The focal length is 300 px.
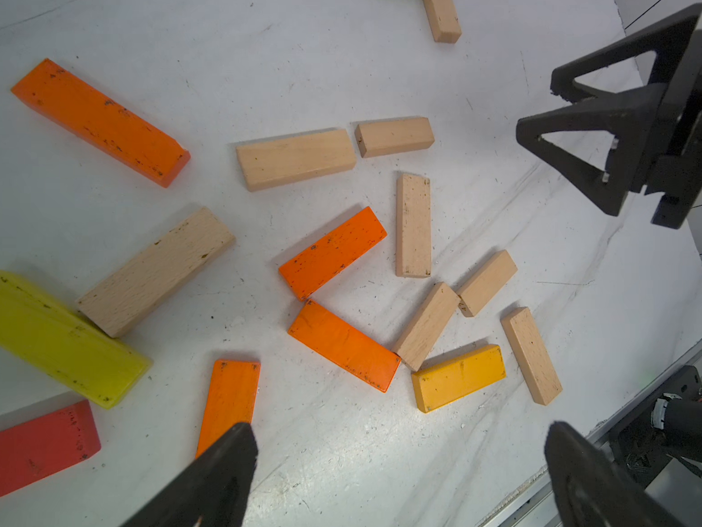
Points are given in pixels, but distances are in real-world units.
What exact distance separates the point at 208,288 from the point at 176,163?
0.275 ft

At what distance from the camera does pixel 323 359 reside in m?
0.25

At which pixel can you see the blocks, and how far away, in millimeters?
[294,159], 249 millimeters

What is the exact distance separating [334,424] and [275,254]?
0.436 feet

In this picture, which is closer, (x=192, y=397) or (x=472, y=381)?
(x=192, y=397)

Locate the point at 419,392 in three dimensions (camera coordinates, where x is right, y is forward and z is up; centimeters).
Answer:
(5.9, 25.1, -10.2)

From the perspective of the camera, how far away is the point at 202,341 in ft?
0.74

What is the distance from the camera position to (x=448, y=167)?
1.004 feet

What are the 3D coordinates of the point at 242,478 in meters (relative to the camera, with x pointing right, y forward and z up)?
(-0.031, 0.094, -0.059)

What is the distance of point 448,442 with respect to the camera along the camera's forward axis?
263mm

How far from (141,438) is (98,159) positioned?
17.3 centimetres

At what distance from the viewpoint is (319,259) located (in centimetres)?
24.3

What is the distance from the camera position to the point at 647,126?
12.6 cm

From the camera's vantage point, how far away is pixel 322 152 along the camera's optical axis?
257 millimetres

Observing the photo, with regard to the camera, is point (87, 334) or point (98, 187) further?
point (98, 187)

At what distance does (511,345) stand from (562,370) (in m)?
0.08

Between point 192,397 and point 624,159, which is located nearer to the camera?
point 624,159

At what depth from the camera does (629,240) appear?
0.37 meters
